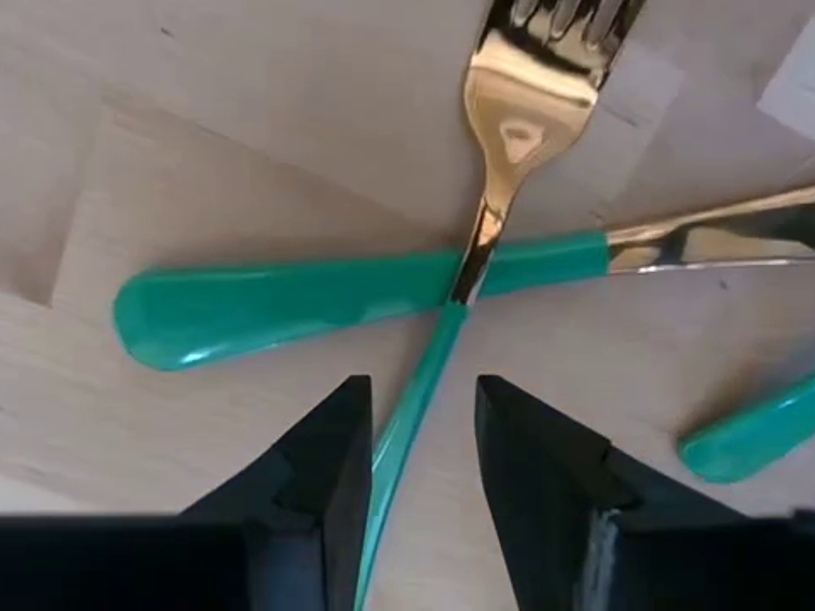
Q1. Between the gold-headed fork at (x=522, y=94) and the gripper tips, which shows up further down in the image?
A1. the gripper tips

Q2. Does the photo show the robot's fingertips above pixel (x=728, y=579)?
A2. yes

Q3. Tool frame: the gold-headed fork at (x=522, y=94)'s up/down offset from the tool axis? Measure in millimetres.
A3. 57mm up

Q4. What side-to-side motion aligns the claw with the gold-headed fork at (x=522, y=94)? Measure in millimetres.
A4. 18mm right

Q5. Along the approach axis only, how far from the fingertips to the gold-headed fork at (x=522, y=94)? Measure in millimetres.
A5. 19mm

